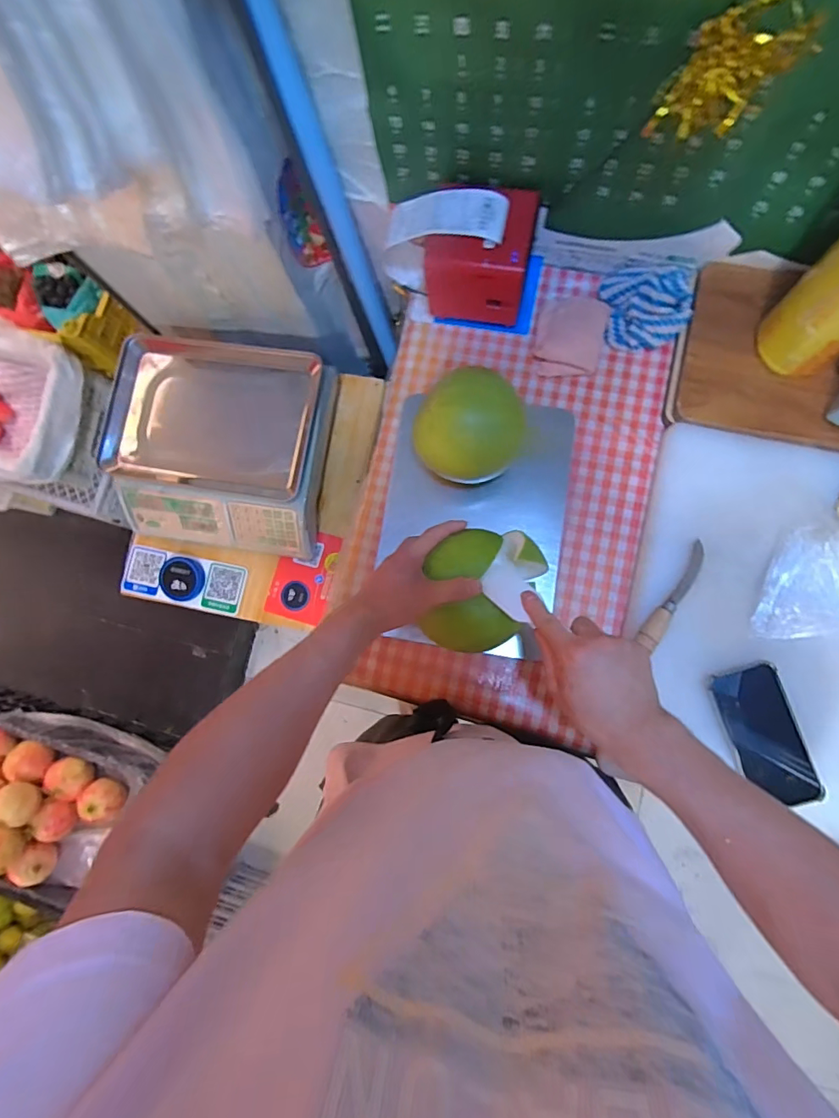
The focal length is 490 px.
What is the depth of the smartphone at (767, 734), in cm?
54.2
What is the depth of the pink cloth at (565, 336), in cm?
66.5
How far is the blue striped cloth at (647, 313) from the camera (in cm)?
64.3
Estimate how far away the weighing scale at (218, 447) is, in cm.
79.8
